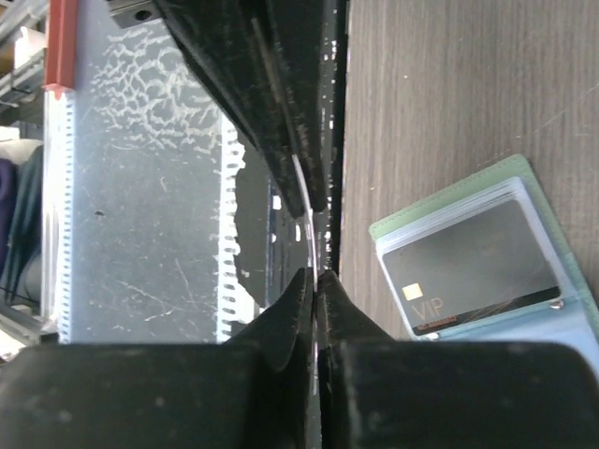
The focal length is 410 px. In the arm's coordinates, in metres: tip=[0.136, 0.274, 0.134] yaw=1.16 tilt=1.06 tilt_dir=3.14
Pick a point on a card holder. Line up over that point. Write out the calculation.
Card holder: at (482, 270)
Spot straight below the gripper: (424, 268)
Error right in the picture ≈ 0.033 m
Error up in the picture ≈ -0.001 m
Picture right, in the arm's axes = (cos(yaw), sin(yaw)) = (cos(1.16), sin(1.16)) = (0.399, 0.917)
Picture up, in the arm's axes = (-sin(yaw), cos(yaw)) = (-0.917, 0.399)
Move = error right × picture right + error up × picture up = 0.033 × (0.399, 0.917) + (-0.001) × (-0.917, 0.399) = (0.014, 0.030) m
Goal = tip + move = (0.136, 0.274) + (0.014, 0.030) = (0.150, 0.304) m
Length of the move = √(0.014² + 0.030²) = 0.033 m
Lined up before the move (within 0.02 m)? 0.033 ≥ 0.02, so no
